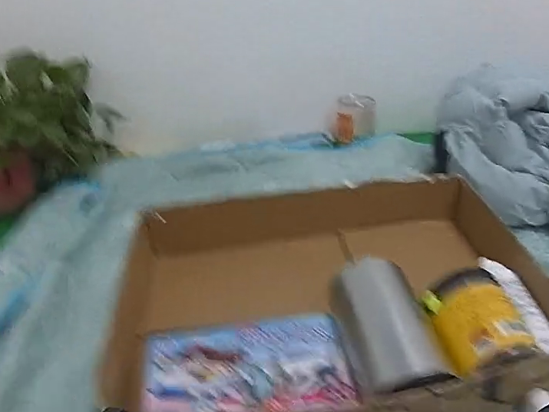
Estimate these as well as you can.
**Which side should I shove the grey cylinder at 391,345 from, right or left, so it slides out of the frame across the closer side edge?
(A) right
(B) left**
B

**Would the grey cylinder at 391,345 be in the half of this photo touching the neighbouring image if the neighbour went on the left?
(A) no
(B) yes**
A

